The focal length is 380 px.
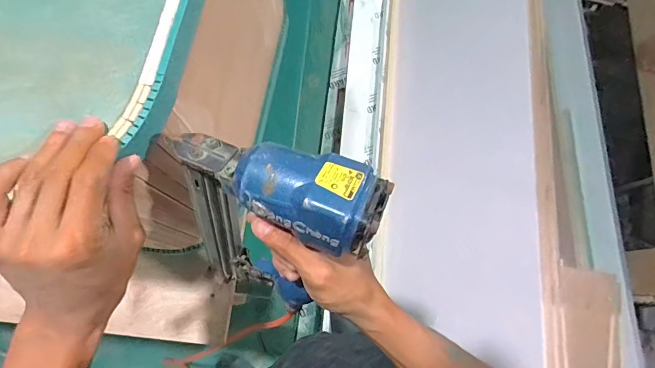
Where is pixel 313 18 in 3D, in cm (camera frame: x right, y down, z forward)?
(-6.3, -72.6, 166.3)

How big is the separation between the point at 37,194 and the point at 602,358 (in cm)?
108.6

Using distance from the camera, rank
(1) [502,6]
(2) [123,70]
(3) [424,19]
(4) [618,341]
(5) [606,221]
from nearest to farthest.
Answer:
(2) [123,70], (4) [618,341], (5) [606,221], (1) [502,6], (3) [424,19]

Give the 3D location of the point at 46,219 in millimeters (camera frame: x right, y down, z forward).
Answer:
(-176, 22, 237)

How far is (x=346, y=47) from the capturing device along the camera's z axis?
5.314 feet

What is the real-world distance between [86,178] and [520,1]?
1.384m

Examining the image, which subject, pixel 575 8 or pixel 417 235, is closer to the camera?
pixel 575 8

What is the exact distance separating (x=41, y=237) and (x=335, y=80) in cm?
142.9

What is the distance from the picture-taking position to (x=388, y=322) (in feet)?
1.066

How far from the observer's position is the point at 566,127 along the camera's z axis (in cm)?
108.9

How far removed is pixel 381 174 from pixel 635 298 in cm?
82.3

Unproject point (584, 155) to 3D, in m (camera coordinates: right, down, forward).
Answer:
(0.708, -0.077, 1.041)

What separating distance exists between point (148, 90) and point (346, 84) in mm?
1290

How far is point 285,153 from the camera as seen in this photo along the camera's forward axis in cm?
26.6

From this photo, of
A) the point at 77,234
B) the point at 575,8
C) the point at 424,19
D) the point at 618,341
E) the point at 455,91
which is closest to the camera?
the point at 77,234

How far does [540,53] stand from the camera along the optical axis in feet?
3.660

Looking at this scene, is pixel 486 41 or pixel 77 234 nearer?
pixel 77 234

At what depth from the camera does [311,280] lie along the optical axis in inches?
11.40

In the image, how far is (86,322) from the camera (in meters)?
0.272

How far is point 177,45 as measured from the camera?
316mm

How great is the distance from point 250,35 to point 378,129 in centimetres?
101.0

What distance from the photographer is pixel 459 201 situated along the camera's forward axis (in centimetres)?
130.9

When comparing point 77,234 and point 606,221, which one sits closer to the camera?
point 77,234
